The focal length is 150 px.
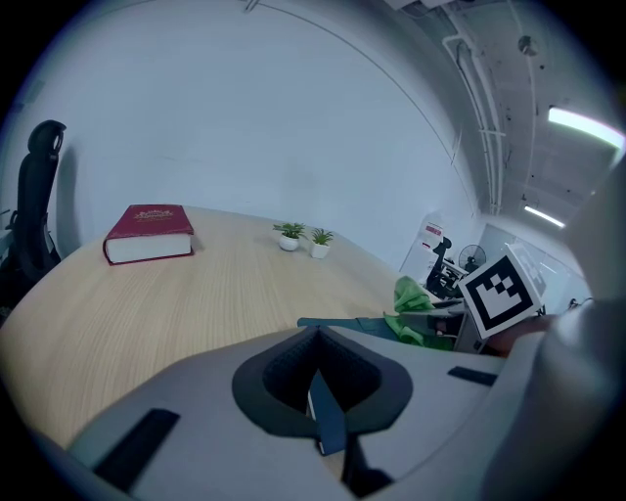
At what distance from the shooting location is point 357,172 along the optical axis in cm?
94.9

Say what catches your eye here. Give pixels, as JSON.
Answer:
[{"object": "notebook", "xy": [324, 416]}]

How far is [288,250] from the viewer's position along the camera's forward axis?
43.8cm

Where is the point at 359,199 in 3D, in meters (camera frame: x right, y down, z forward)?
(0.328, -0.403, 1.045)

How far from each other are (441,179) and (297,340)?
2.33 metres

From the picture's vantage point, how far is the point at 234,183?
0.67m

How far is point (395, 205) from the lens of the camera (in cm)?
124.3

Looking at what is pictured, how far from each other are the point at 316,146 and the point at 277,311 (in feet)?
3.00

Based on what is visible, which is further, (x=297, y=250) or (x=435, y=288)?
(x=435, y=288)

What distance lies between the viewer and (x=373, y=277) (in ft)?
1.50

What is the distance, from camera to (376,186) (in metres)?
1.06

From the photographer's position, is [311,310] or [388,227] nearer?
[311,310]

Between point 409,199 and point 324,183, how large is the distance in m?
0.98

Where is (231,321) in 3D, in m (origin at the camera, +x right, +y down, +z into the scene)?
(-0.108, 0.088, 0.165)

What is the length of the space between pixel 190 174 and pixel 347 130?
96.1 cm

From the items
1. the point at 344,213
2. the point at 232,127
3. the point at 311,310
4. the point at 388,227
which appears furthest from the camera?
the point at 388,227

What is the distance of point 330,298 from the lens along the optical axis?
0.925ft

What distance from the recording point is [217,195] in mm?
660
